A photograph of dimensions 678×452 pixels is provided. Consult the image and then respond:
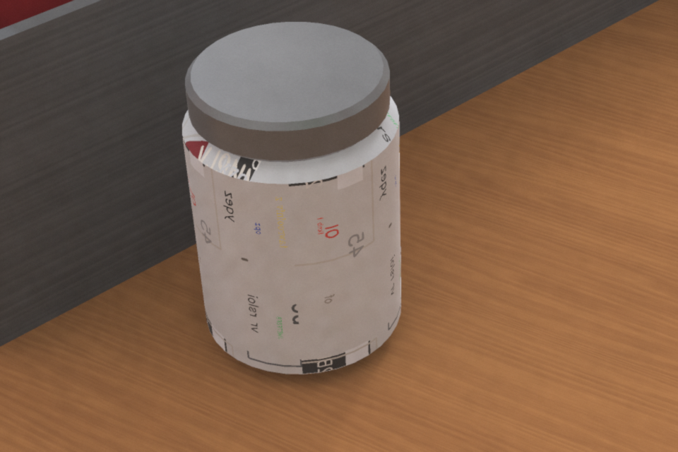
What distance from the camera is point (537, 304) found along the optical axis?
1.657 feet

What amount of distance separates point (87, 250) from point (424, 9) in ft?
0.59

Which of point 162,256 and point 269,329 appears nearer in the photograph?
point 269,329

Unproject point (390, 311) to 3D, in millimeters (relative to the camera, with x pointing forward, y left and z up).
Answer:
(479, -18, -31)

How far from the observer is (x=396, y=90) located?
0.58m

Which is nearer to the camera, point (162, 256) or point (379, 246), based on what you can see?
point (379, 246)

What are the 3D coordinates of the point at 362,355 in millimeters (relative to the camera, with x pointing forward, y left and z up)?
(476, -8, -46)

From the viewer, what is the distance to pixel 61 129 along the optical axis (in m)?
0.47

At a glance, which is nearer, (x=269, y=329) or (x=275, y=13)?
(x=269, y=329)

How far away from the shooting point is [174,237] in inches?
20.97

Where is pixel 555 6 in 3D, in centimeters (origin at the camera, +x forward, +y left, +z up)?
(63.2, -10.2, 10.4)

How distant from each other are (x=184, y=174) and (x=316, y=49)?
3.87 inches

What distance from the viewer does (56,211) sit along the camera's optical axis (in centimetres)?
48.6

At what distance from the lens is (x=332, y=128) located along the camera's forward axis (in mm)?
416

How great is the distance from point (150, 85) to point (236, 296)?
0.290 feet

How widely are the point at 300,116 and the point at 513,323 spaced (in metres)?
0.13

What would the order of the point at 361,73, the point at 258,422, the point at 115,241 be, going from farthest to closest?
the point at 115,241 → the point at 258,422 → the point at 361,73

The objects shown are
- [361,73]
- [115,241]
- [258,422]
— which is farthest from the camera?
[115,241]

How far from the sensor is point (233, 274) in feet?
1.48

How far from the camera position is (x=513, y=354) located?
484mm

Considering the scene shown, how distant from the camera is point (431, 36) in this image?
58.1cm

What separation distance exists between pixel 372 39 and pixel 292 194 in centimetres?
15.3

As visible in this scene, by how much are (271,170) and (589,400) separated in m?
0.14
